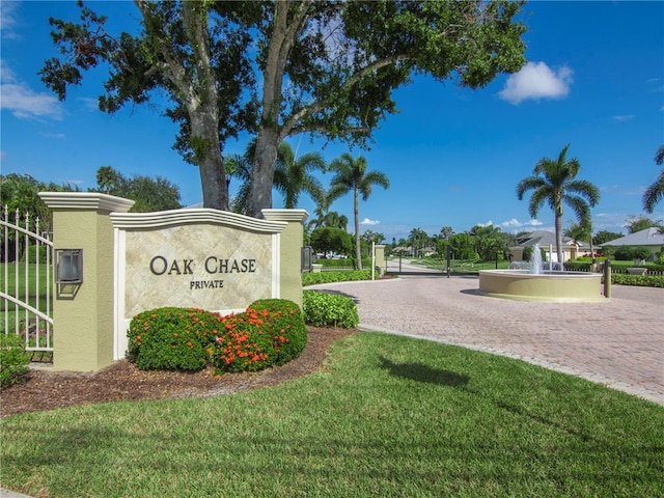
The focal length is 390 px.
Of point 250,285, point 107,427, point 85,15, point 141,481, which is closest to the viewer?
point 141,481

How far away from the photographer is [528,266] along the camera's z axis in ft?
82.0

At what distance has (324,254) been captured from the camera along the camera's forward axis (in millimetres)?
51969

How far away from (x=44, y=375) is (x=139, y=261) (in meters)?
1.77

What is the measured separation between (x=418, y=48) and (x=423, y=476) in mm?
8738

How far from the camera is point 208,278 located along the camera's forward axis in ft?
20.2

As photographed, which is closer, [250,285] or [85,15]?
[250,285]

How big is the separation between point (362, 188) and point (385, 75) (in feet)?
60.2

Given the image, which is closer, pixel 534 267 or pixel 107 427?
pixel 107 427

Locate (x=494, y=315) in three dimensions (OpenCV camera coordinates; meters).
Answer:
(4.42, 1.82, 10.66)

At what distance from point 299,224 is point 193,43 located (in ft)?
15.8

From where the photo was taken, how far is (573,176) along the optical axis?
23.4m

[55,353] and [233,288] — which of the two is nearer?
[55,353]

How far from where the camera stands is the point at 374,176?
28.1m

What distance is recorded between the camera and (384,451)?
10.4 ft

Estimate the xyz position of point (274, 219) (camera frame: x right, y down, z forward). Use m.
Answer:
(-1.05, -0.54, 7.13)

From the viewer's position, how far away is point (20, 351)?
15.0 ft

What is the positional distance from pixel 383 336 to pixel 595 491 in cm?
481

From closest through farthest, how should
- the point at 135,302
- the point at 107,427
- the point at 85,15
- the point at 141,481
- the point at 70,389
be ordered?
the point at 141,481 < the point at 107,427 < the point at 70,389 < the point at 135,302 < the point at 85,15

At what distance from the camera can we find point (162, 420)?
3.70 metres

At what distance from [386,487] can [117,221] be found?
471 cm

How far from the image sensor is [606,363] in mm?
6004

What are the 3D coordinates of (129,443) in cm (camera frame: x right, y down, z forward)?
(-169, 162, 325)
